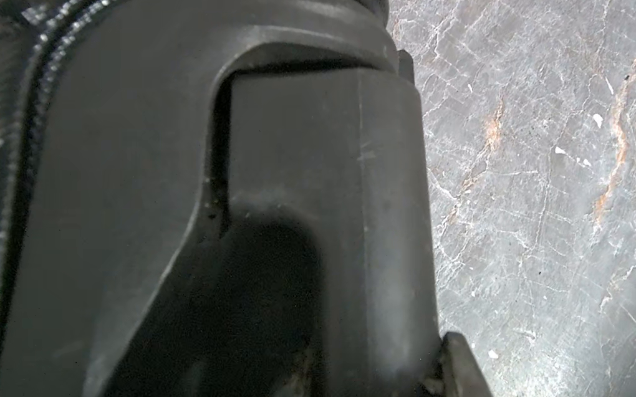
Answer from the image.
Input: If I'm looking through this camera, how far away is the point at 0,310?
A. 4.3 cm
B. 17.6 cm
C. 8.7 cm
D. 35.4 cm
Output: C
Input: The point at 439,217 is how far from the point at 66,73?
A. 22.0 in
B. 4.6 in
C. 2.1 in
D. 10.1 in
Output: D
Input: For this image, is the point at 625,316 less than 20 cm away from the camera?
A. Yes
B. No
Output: B
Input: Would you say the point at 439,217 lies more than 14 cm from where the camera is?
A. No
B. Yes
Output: B
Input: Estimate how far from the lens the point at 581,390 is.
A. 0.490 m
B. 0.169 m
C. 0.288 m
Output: C
